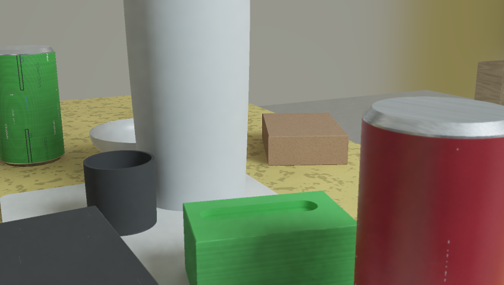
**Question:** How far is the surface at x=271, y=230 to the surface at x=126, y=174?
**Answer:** 136 mm

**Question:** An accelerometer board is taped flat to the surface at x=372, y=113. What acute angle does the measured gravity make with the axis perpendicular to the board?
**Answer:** 45°

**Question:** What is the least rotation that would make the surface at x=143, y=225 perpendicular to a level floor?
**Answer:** 2°

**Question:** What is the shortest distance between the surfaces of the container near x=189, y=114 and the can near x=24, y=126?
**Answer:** 137 mm

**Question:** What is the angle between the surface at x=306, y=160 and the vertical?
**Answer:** 0°

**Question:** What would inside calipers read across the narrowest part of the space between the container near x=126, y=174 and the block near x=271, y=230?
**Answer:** 67 mm

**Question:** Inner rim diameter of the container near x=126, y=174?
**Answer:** 48 mm

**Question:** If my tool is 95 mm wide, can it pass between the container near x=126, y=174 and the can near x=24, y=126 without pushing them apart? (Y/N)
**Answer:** Y

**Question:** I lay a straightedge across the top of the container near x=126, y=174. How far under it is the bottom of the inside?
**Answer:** 46 mm

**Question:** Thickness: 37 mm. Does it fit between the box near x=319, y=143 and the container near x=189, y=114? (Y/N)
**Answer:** Y

